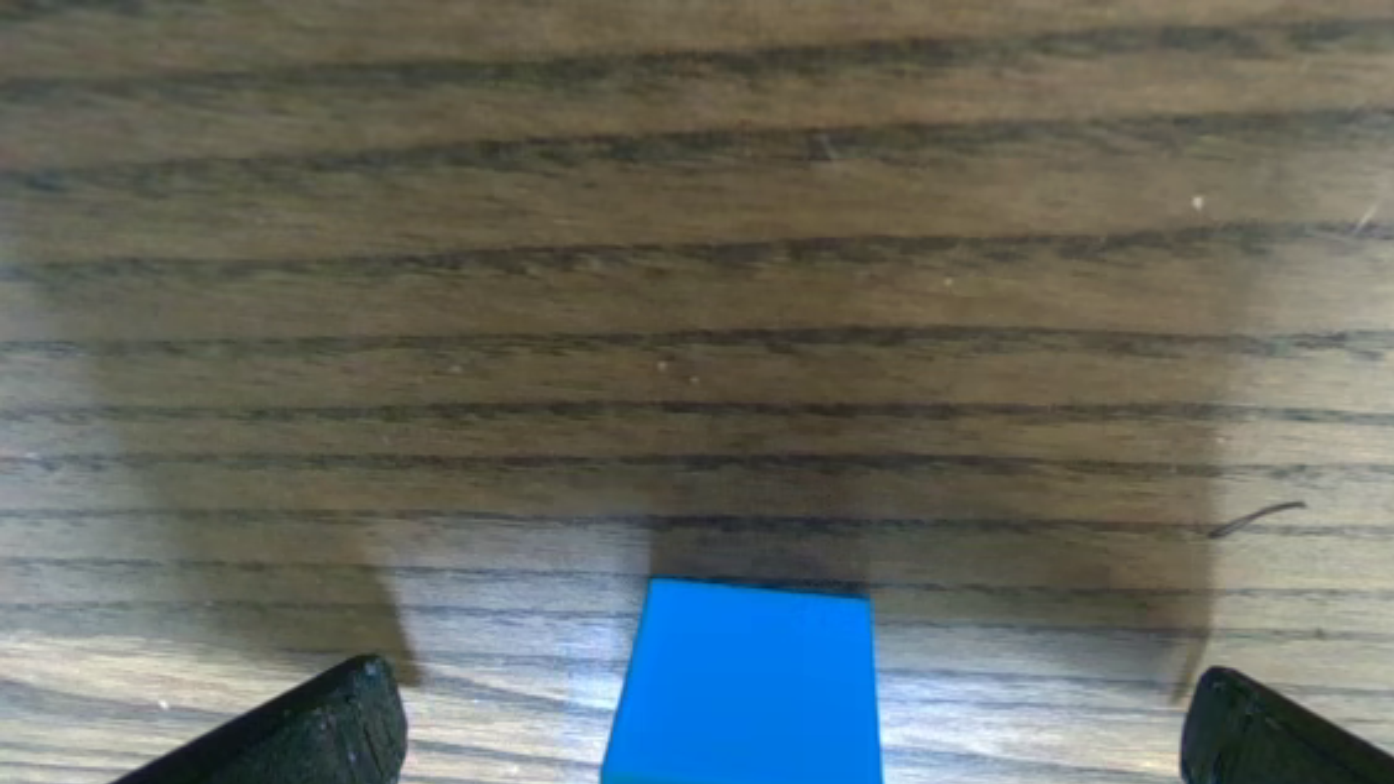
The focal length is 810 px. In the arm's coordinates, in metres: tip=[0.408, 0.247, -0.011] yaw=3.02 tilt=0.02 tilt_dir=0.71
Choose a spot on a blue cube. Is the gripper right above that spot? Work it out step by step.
Blue cube: at (745, 775)
Spot straight below the gripper: (791, 679)
Gap right in the picture ≈ -0.004 m
Gap up in the picture ≈ 0.015 m, after correcting for the viewing angle (in raw pixels, the point is below the landing spot)
Picture right, in the arm's axes = (cos(yaw), sin(yaw)) = (cos(3.02), sin(3.02)) = (-0.993, 0.121)
Picture up, in the arm's axes = (-sin(yaw), cos(yaw)) = (-0.121, -0.993)
Move = gap right * picture right + gap up * picture up = -0.004 * (-0.993, 0.121) + 0.015 * (-0.121, -0.993) = (0.002, -0.015) m
Target = tip + move = (0.408, 0.247) + (0.002, -0.015) = (0.410, 0.232) m
Length of the move = sqrt(0.002^2 + (-0.015)^2) = 0.015 m
Lined up (within 0.02 m)? 0.015 < 0.02, so yes
